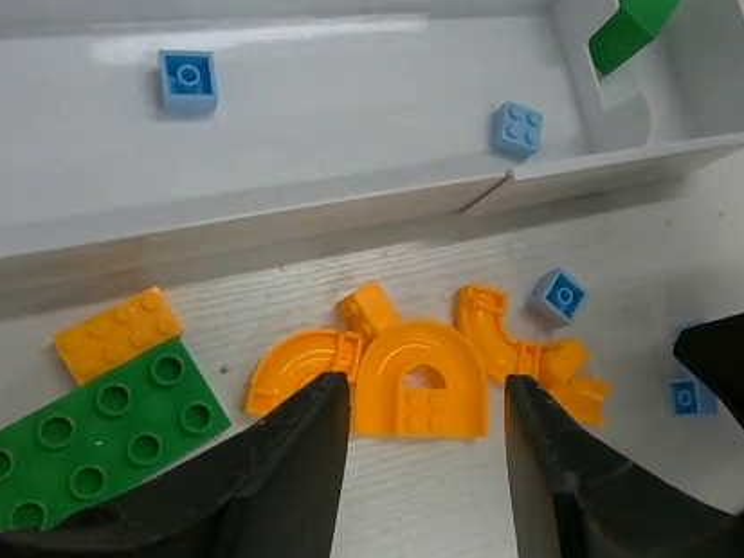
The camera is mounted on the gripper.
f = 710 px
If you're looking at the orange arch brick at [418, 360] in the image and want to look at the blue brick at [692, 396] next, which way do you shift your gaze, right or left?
right

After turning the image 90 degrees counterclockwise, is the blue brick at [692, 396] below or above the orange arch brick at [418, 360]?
above

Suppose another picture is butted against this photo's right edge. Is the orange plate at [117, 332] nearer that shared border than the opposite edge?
no

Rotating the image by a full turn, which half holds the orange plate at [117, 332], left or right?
left

